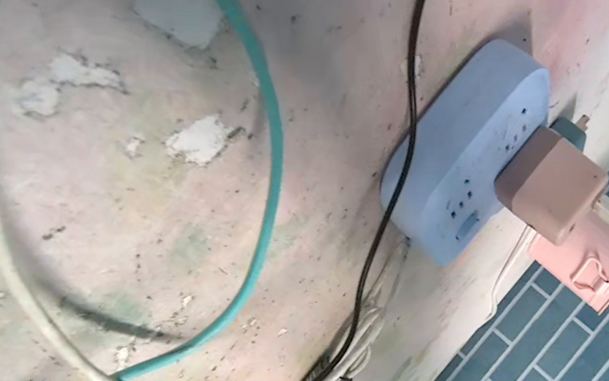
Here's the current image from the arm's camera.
Euclidean the point at x=574, y=77–the tan adapter at x=552, y=188 (cm) = 15
distance camera to the tan adapter at x=552, y=188 (cm) = 24
the point at x=284, y=231 depth estimate (cm) = 21
Euclidean the point at x=453, y=91–the point at x=37, y=144 (cm) = 16
distance camera to the point at x=604, y=164 (cm) = 62
